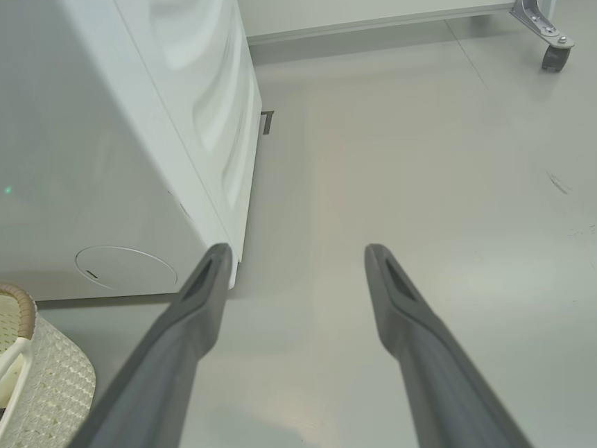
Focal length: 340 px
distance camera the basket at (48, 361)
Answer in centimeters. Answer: 28.6cm
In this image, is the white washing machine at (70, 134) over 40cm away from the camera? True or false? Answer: false
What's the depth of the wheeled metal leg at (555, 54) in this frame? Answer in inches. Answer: 27.0in
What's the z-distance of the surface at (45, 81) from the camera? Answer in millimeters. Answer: 209mm
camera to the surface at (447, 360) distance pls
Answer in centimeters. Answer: 7.2cm
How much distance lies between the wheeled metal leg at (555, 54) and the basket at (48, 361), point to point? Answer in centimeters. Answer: 93.7cm
